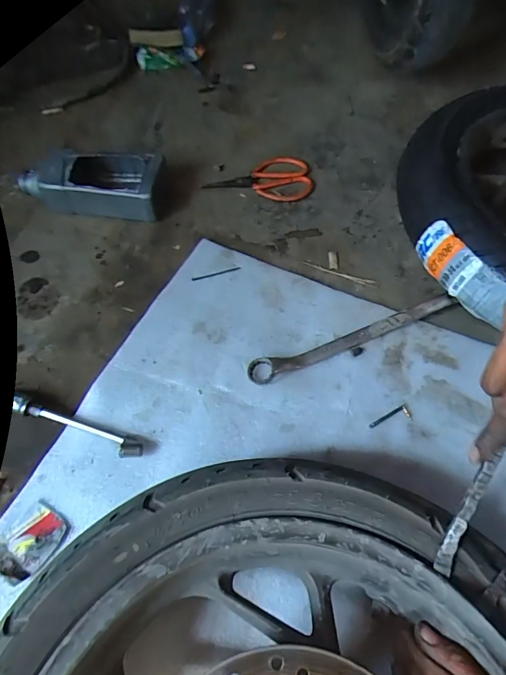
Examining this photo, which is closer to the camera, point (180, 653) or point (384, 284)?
point (180, 653)

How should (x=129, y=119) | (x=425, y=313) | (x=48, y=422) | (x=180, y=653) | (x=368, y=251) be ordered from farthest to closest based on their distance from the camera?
(x=129, y=119) → (x=368, y=251) → (x=425, y=313) → (x=48, y=422) → (x=180, y=653)

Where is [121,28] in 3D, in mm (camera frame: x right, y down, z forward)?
(-283, -665, 881)

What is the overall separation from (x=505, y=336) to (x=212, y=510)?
258 mm

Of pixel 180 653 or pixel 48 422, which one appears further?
pixel 48 422

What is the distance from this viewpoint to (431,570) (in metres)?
0.31

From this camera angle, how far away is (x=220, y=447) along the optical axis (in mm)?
460

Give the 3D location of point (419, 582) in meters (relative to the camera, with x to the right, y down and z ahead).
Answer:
(0.126, 0.186, 0.309)

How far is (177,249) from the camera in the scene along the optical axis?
2.046ft

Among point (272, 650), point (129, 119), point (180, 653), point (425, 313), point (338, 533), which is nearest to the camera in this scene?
point (272, 650)

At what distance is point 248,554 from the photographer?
0.34 m

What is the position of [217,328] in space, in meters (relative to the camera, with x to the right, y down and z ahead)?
(-0.047, -0.012, 0.540)

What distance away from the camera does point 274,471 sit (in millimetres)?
346

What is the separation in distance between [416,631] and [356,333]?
12.56 inches

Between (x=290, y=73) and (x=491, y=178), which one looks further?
(x=290, y=73)

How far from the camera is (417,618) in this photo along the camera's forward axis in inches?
12.76

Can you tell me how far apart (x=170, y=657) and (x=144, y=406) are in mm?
242

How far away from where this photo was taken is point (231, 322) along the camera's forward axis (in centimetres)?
54.8

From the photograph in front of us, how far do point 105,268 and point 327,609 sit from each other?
19.72 inches

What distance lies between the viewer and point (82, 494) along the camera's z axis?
0.44 m

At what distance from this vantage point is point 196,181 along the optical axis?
0.68 m

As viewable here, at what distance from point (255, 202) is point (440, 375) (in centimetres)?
38.9

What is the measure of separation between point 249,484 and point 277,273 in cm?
33.9
